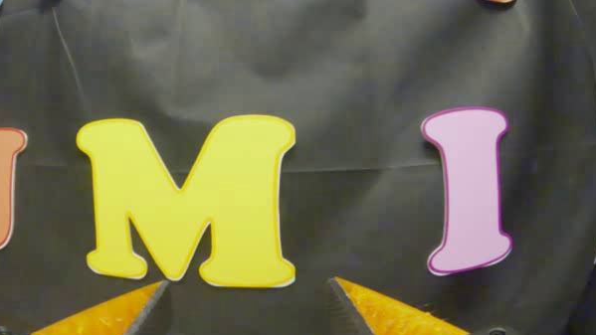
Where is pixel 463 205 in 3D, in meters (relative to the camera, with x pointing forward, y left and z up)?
(0.459, -0.267, -0.072)

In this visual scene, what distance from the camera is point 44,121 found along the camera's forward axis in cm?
43.0

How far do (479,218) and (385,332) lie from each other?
446 millimetres

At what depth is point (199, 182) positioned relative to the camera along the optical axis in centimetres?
45.4

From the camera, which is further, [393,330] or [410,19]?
[410,19]

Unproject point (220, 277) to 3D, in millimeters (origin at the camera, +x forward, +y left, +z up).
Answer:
(460, 115, -198)

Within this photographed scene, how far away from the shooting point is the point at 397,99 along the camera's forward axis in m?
0.482

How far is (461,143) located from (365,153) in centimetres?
16.3

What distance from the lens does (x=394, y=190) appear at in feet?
1.552

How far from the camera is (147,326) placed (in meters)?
0.102

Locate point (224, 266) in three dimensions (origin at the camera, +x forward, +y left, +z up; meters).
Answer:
(0.460, 0.109, -0.176)

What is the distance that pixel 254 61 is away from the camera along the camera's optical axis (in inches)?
18.66

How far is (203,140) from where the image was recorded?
45.6cm

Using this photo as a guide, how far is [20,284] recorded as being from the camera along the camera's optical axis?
1.325 ft

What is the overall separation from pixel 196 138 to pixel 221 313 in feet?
1.072

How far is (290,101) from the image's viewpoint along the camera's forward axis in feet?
1.554

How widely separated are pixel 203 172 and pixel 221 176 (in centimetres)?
2.8

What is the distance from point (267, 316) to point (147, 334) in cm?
41.9

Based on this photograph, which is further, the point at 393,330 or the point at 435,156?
the point at 435,156

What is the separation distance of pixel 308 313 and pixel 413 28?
572 millimetres
